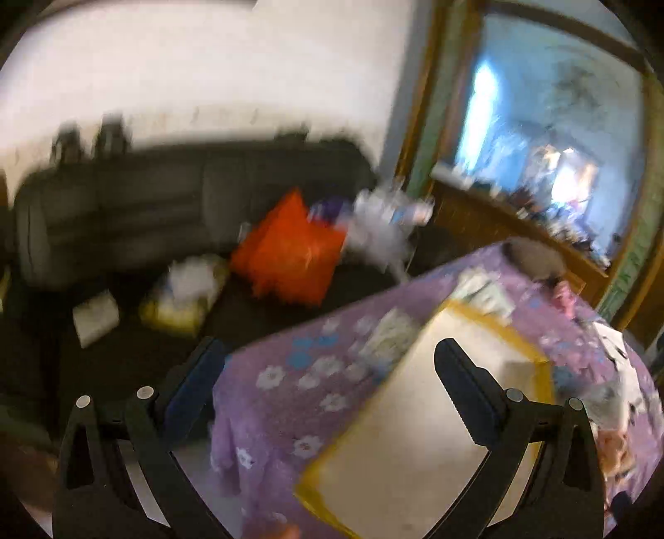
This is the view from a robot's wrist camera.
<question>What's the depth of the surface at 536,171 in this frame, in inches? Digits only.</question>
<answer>40.4</answer>
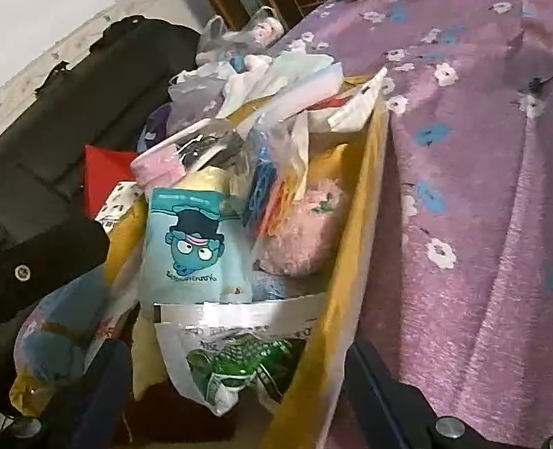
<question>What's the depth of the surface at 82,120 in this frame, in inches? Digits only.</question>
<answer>45.6</answer>
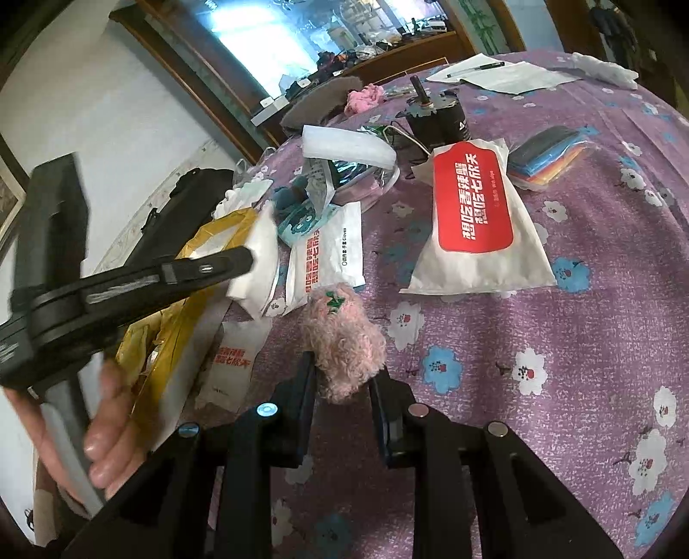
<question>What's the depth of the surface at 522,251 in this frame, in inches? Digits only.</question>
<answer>3.8</answer>
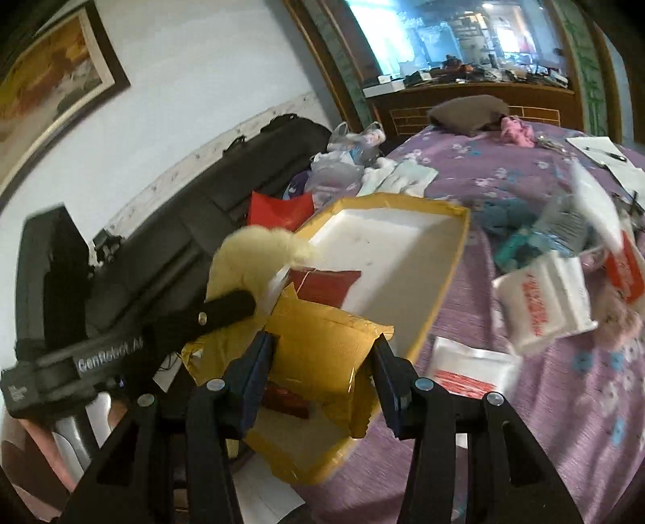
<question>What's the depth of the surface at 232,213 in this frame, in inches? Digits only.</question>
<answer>42.2</answer>
